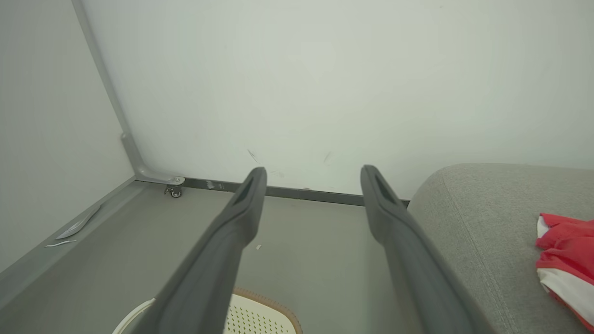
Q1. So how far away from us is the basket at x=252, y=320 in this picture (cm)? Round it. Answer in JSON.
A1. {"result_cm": 47}

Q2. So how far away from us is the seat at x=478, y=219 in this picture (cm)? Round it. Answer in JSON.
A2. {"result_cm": 32}

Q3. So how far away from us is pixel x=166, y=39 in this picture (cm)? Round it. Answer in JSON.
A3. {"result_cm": 67}

